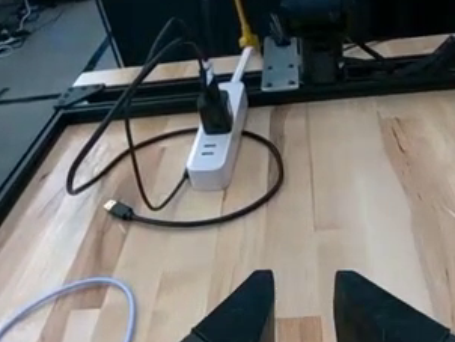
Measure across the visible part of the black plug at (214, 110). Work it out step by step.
Actual span ≈ 5.6 cm
Edge pixels: (210, 82), (218, 133)
Span in pixels = √((218 − 210)² + (133 − 82)²) = 52 px
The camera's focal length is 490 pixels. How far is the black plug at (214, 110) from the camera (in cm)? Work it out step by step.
Depth = focal length × actual span / span in pixels = 490 × 5.6 / 52 = 52.8 cm
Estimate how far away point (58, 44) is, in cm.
354.0
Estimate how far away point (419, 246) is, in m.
0.43
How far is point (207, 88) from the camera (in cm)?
53.1
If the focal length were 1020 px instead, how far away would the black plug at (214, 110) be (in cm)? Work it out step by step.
Depth = focal length × actual span / span in pixels = 1020 × 5.6 / 52 = 109.8 cm
